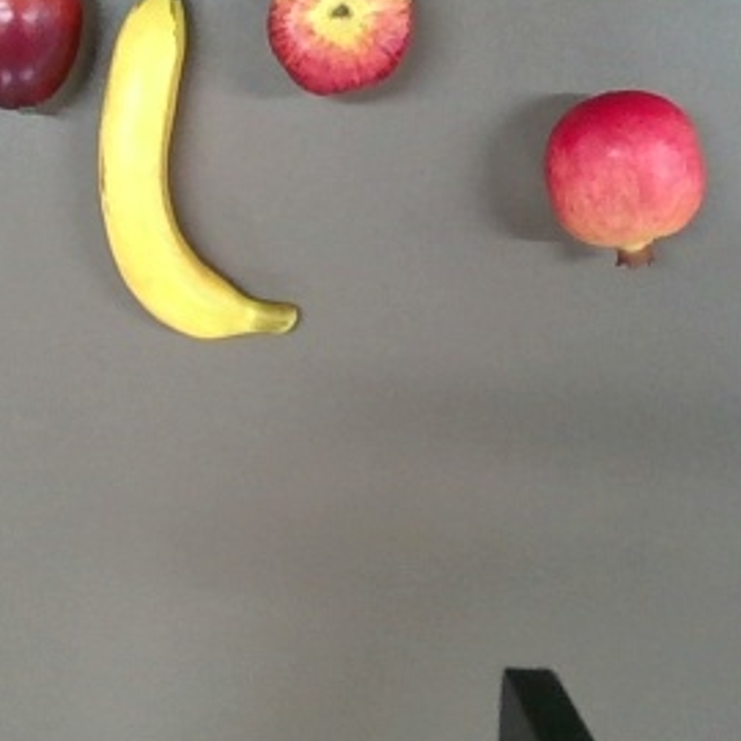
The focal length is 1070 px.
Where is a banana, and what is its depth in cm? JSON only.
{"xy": [163, 270], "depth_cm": 55.2}
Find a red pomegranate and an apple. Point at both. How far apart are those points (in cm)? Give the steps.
Red pomegranate: at (624, 171), depth ≈ 49.7 cm
Apple: at (344, 9), depth ≈ 49.2 cm
Gap in the image plane ≈ 15.1 cm
Depth gap = 49.7 - 49.2 = 0.5 cm
Distance = √(gap in the image plane² + depth gap²) = √(15.1² + 0.5²) = 15.1 cm
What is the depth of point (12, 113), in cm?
57.5
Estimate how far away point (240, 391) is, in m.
0.602
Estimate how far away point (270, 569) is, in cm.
62.6
